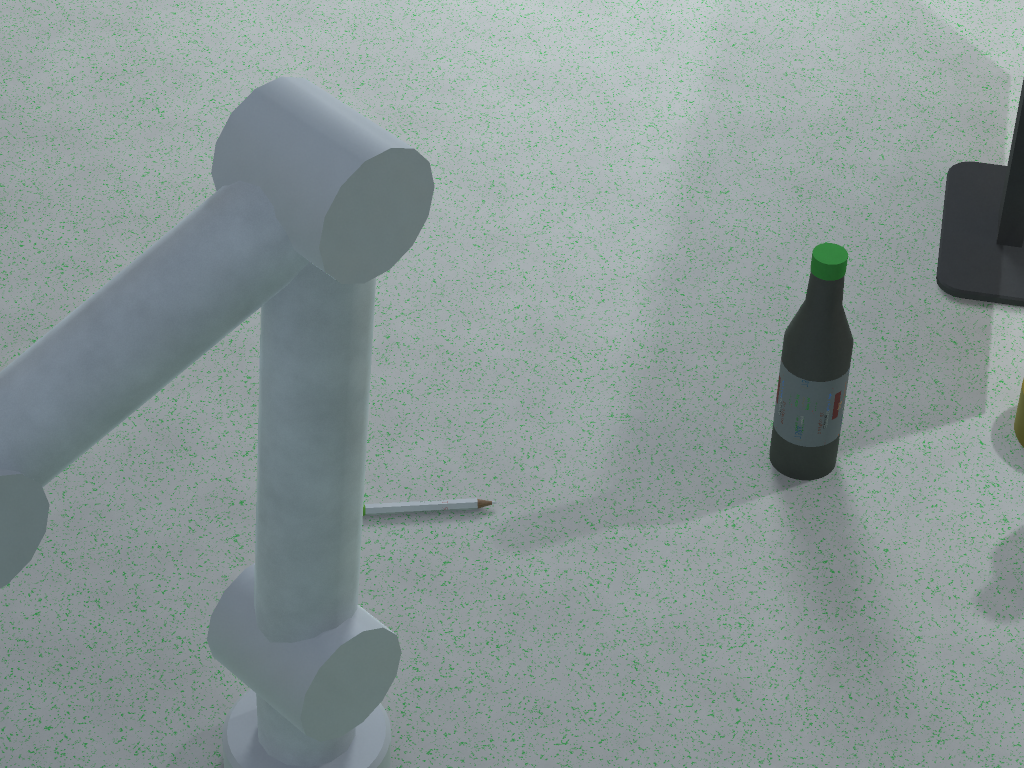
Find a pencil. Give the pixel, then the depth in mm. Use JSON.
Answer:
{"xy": [425, 506], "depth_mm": 2318}

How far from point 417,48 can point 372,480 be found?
27.11 inches

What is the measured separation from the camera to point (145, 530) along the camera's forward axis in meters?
2.30

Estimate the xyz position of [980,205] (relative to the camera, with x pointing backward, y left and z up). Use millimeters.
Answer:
(-2675, -469, 179)

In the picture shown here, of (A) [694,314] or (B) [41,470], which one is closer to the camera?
(B) [41,470]

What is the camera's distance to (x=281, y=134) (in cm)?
172.7

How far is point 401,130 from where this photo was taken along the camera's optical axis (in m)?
2.76

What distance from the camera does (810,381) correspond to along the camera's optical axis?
229.7cm

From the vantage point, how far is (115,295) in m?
1.75

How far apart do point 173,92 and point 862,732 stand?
1.08m

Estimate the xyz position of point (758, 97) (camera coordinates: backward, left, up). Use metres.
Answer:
(-2.826, -0.261, 0.303)

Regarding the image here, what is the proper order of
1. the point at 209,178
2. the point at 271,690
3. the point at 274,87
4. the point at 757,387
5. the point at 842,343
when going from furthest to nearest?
the point at 209,178
the point at 757,387
the point at 842,343
the point at 271,690
the point at 274,87

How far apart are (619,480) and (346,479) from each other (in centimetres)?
52.4

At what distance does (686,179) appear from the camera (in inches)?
106.70

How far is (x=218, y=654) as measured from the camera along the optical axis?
202.4cm

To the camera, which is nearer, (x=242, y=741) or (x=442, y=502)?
(x=242, y=741)

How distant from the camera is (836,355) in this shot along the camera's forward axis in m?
2.28

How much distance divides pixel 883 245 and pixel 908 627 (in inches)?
20.73
